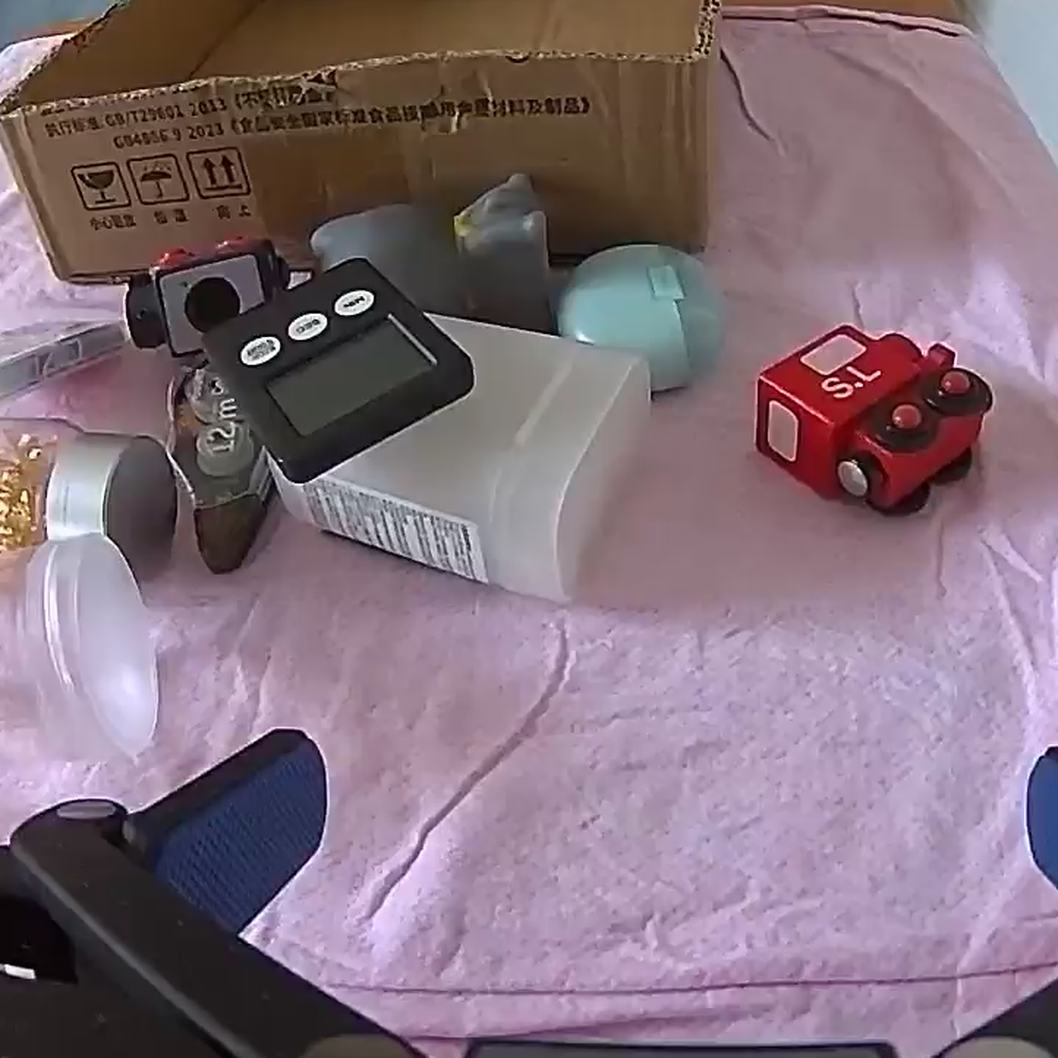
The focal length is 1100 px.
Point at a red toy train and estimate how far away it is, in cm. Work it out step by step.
Location: (875, 419)
Edge pixels: (758, 381), (974, 448)
Span in pixels = √((974 − 758)² + (448 − 381)²) = 226 px
Real span ≈ 6.2 cm
Depth = focal length × real span / span in pixels = 1100 × 6.2 / 226 = 30.2 cm
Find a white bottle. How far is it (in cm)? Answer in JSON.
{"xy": [500, 485], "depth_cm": 25.1}
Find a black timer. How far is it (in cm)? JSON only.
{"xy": [330, 367], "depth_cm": 25.9}
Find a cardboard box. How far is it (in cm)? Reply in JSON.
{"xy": [134, 141], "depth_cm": 32.5}
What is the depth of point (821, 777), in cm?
24.2
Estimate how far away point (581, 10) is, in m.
0.487
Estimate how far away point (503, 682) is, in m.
0.260
